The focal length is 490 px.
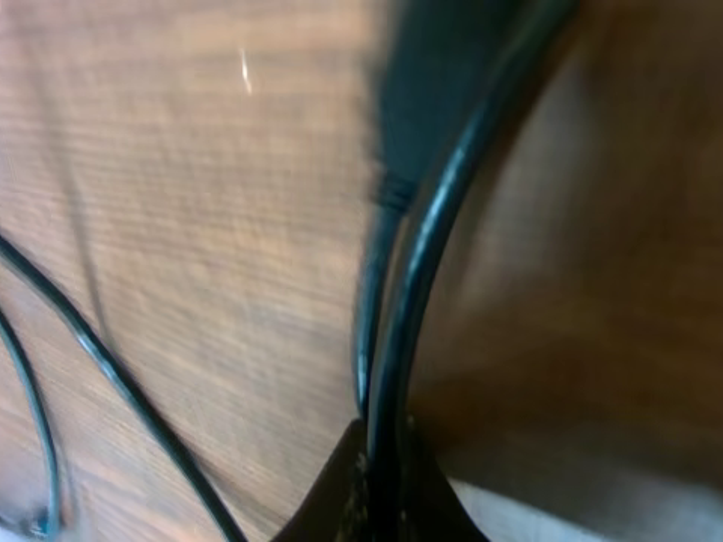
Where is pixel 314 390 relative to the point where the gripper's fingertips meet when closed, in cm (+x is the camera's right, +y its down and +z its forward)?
(-1.5, -0.7, 1.6)

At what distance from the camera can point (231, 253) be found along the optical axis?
0.113 meters

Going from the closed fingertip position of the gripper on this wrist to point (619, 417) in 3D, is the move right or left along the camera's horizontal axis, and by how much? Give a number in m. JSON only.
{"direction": "right", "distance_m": 0.035}

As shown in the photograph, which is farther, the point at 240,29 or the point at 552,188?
the point at 240,29

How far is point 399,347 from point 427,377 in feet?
0.042

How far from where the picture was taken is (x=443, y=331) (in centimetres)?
8.5

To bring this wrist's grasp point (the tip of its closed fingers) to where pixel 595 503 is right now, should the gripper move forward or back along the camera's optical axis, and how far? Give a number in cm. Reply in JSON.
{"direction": "back", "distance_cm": 1.7}

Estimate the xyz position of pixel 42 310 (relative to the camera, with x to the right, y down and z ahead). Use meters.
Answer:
(-0.117, 0.015, 0.186)

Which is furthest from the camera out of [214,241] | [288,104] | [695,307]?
[214,241]

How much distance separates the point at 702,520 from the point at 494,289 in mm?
46

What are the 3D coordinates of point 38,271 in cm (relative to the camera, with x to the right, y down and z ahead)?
(-11.4, 0.0, 17.8)

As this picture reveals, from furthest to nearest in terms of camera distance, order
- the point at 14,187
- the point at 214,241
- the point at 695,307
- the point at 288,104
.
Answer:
the point at 14,187 → the point at 214,241 → the point at 288,104 → the point at 695,307

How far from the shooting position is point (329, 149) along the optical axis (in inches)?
3.47

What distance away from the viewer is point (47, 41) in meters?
0.130

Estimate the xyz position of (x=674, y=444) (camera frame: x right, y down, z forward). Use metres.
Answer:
(0.045, 0.025, 0.068)

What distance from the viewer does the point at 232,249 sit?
0.367 feet

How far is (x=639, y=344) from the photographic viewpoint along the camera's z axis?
6.6 cm

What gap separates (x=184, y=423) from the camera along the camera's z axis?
0.494 ft

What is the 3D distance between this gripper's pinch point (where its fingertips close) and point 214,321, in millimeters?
55

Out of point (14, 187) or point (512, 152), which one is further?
point (14, 187)

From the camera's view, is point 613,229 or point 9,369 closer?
point 613,229

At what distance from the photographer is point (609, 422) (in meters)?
0.073

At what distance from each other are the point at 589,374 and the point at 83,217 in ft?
0.465

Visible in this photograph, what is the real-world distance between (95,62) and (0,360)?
17.7 cm

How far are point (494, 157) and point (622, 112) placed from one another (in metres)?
0.018

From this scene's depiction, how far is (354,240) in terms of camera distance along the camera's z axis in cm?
9.1

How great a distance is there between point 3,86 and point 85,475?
15.9 cm
